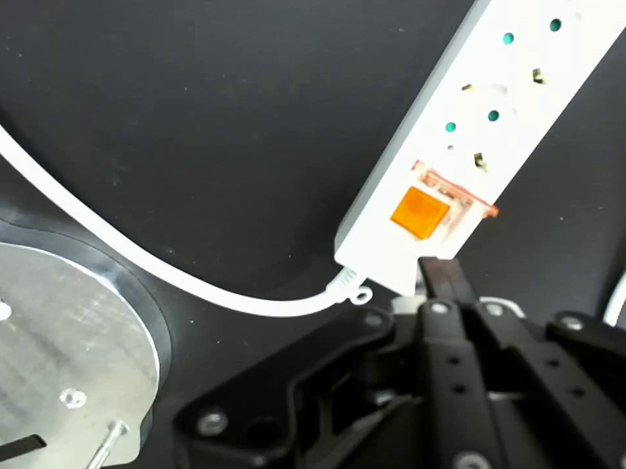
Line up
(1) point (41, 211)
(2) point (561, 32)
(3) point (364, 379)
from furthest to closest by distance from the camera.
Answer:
(1) point (41, 211)
(2) point (561, 32)
(3) point (364, 379)

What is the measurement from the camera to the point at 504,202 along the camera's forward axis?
0.801 ft

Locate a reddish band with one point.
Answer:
(456, 188)

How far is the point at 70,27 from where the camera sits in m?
0.23

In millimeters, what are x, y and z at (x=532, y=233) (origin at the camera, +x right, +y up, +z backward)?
(118, 1, -249)

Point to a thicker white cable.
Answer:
(97, 225)

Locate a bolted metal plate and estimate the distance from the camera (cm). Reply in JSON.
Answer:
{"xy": [45, 338], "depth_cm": 29.0}

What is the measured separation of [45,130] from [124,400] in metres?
0.16

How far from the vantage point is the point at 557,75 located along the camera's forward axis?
0.19 meters

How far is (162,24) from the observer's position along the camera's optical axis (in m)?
0.23

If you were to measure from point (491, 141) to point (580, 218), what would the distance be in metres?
0.08

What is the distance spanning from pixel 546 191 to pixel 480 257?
49 mm

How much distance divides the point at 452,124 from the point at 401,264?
68 millimetres

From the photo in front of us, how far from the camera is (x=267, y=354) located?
30.2 cm

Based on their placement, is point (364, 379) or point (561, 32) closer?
point (364, 379)

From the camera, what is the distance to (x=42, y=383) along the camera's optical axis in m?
0.31

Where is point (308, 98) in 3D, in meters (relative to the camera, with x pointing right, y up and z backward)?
(-0.002, 0.066, -0.234)

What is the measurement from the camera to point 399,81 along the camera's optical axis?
22.6 centimetres

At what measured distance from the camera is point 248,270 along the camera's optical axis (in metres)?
0.28

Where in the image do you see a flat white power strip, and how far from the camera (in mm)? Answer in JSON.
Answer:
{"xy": [475, 130], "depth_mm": 205}

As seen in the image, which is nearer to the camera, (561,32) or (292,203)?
(561,32)
